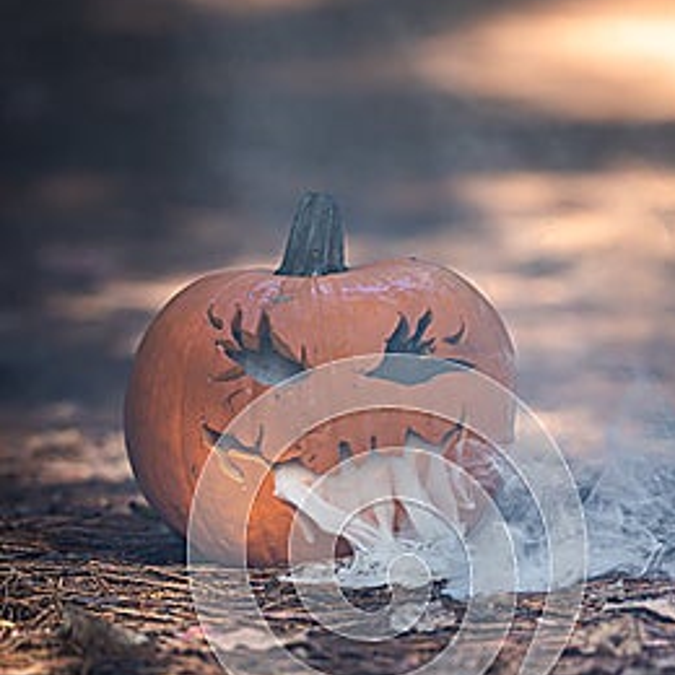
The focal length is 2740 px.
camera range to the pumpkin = 174 cm
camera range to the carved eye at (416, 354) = 175 cm
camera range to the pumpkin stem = 176 cm
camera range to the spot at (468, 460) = 178 cm
